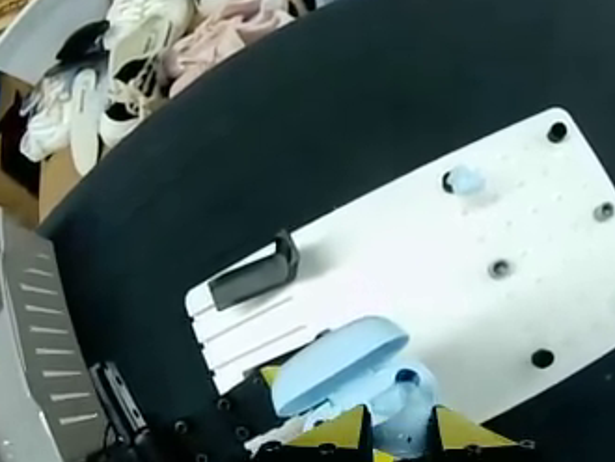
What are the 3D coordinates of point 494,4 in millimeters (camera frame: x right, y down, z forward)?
(141, -193, 260)

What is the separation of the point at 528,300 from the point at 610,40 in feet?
0.762

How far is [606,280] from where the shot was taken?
0.186 metres

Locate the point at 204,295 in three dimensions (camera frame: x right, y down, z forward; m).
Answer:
(-0.075, 0.044, 0.273)

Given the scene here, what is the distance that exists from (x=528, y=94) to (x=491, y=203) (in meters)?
0.094

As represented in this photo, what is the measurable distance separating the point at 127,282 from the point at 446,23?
33.4 centimetres

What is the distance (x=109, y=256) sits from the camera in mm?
326

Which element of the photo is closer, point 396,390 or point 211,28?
point 396,390

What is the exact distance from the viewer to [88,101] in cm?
69.9

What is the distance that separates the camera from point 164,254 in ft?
0.991

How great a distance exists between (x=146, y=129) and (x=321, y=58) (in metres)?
0.173

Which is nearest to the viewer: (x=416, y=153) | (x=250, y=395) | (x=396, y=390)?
(x=396, y=390)

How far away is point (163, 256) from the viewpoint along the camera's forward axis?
30.2 centimetres

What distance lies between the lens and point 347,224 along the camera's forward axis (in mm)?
248

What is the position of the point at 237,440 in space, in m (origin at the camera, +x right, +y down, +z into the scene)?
(-0.029, 0.075, 0.128)

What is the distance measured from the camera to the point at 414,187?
23.9cm

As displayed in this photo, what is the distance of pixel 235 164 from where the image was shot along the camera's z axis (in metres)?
0.296

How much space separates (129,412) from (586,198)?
0.893 ft

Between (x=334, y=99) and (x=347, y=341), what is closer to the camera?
(x=347, y=341)

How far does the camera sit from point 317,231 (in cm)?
25.3

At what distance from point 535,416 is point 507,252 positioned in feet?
0.350

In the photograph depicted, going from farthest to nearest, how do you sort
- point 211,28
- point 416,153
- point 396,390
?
1. point 211,28
2. point 416,153
3. point 396,390

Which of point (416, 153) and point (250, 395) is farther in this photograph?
point (416, 153)
